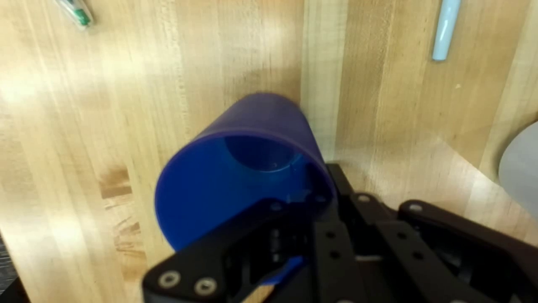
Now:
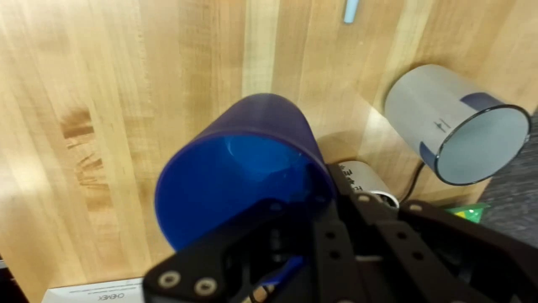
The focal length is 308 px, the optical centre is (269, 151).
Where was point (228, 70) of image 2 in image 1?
hidden
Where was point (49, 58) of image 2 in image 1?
[90, 114]
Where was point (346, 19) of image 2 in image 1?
[436, 56]
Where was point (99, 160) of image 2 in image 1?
[136, 224]
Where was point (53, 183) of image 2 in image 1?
[90, 246]
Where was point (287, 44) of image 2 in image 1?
[355, 90]
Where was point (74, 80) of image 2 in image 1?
[113, 136]
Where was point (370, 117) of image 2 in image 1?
[476, 185]
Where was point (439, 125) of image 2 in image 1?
out of view
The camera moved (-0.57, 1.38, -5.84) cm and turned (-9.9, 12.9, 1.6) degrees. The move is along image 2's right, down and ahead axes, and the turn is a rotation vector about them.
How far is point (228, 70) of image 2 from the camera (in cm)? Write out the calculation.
Same point in image 1: hidden, so can't triangulate
Estimated depth ≈ 26.7 cm
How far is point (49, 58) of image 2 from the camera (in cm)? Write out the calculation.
Same point in image 1: (90, 114)
Lens distortion: small
Corrected for the turn = (90, 114) rotated by (9.9, -12.9, -1.6) degrees = (-32, 53)
Parallax in x = -32 − 49 = -81 px
Pixels from centre = -32 − 269 = -301 px
Depth = (focal length × move right − pixels from centre × move ahead) ÷ parallax = (308 × (-0.57) − (-301) × (-5.84)) ÷ (-81) = (-175.56 − 1757.84) ÷ (-81) = -1933.4 ÷ (-81) = 23.9 cm
